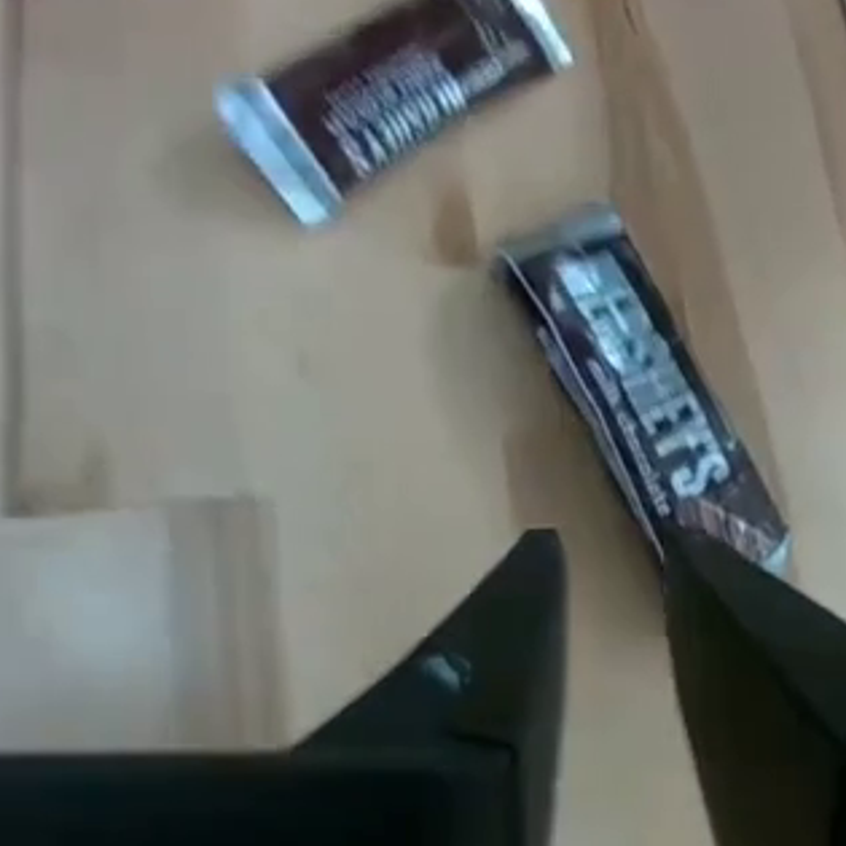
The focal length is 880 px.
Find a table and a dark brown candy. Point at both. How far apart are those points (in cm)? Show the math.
Table: at (130, 353), depth ~ 15.7 cm
Dark brown candy: at (651, 393), depth ~ 16.9 cm
Offset in the image plane ~ 9.5 cm
Depth offset = 16.9 - 15.7 = 1.2 cm
Straight-line distance = sqrt(offset in the image plane**2 + depth offset**2) = sqrt(9.5**2 + 1.2**2) = 9.6 cm
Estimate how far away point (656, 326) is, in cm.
17.3
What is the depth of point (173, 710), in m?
0.14
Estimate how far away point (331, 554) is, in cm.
15.7
